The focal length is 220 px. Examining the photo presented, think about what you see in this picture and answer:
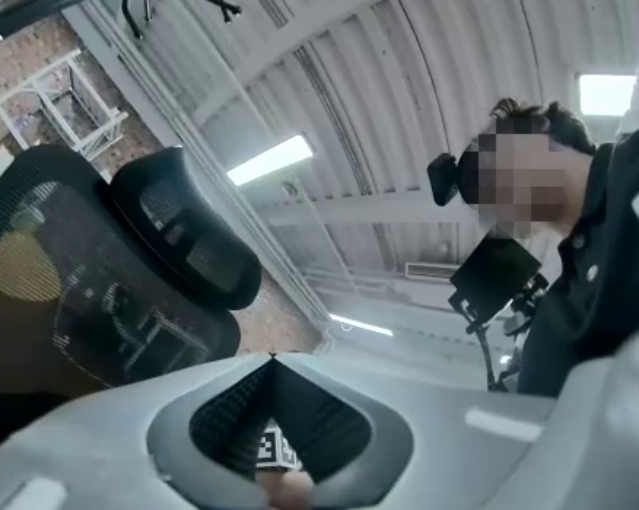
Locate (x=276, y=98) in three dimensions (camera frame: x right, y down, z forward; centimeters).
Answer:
(-35.7, -153.3, 182.8)

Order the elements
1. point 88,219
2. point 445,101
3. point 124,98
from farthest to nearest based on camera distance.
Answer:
1. point 124,98
2. point 445,101
3. point 88,219

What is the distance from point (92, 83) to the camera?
50.03 inches

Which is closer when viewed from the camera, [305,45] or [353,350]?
[305,45]

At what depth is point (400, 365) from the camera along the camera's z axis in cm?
392.5

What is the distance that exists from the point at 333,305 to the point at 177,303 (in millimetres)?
4277

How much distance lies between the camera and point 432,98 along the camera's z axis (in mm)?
1371

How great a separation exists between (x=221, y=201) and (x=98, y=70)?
2.463 metres

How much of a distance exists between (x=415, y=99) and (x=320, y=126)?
87.6 cm

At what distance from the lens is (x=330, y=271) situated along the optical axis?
357.7cm

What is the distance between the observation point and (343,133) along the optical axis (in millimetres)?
1901

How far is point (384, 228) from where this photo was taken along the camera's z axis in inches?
102.89

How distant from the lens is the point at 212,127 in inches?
90.61

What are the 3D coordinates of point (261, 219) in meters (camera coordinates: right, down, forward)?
(-0.832, -0.525, 3.118)

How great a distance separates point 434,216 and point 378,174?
65.0 centimetres

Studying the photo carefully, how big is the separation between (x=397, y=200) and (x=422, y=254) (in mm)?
883

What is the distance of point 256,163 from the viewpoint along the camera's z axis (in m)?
1.844

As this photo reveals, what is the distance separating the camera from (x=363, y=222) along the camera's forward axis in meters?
2.353

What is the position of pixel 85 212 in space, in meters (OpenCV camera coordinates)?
(-0.277, -0.049, 0.169)

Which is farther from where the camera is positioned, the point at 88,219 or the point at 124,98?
the point at 124,98

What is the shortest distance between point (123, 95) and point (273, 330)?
14.316ft

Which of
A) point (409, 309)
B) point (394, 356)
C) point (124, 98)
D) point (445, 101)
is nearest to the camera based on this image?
point (445, 101)

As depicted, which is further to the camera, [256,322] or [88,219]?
[256,322]
